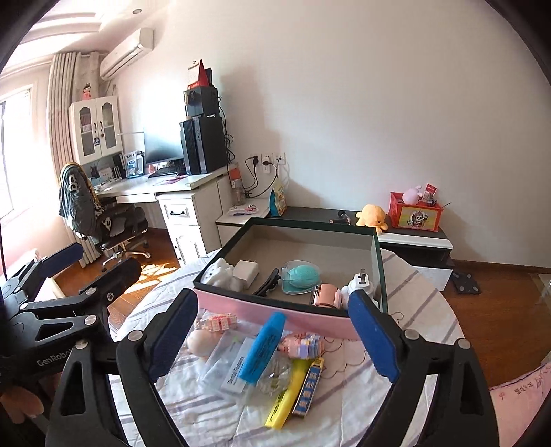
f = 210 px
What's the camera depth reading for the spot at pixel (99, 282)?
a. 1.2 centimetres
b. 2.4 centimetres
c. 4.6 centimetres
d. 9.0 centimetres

d.

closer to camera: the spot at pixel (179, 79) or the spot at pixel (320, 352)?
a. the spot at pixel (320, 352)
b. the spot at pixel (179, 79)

a.

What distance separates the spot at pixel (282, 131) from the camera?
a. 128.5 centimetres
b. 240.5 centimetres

a.

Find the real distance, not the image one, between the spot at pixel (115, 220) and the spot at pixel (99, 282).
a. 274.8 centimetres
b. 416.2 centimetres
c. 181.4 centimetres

c.

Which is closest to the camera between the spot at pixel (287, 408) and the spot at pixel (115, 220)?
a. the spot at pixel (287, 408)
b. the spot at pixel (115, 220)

a.

